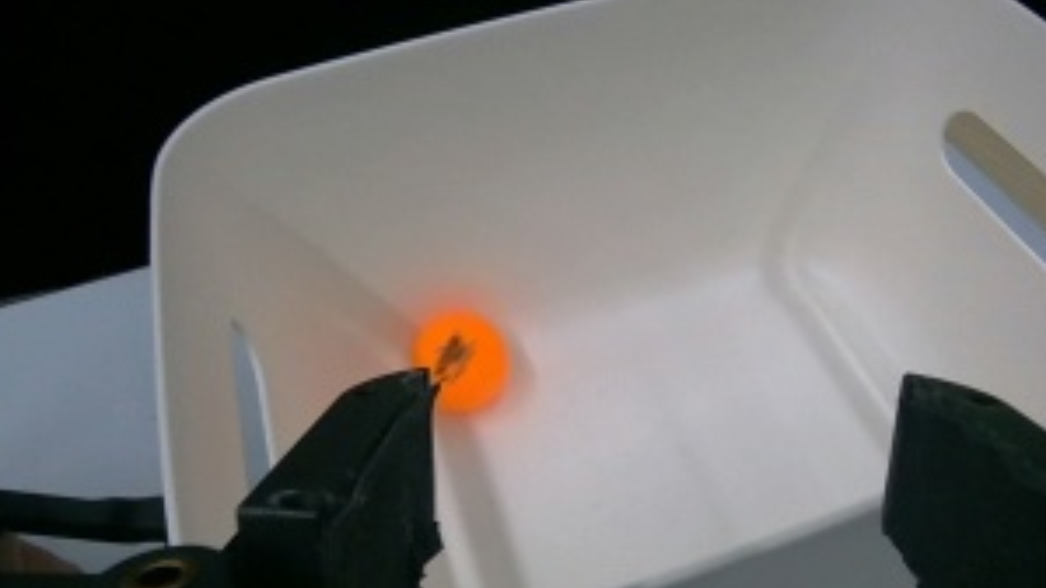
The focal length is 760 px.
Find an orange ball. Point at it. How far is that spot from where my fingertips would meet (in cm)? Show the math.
Where the fingertips would meet: pixel (646, 408), depth ≈ 11.2 cm
Orange ball: pixel (460, 351), depth ≈ 31.7 cm
Forward = object depth - fingertip depth = 31.7 - 11.2 = 20.5 cm
Right of the fingertips ≈ -6.1 cm
Down from the fingertips ≈ -1.1 cm
Distance = √(forward² + right² + down²) = √(20.5² + (-6.1)² + (-1.1)²) = 21.4 cm
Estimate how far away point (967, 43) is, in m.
0.256
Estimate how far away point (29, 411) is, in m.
0.333
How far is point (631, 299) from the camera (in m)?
0.350
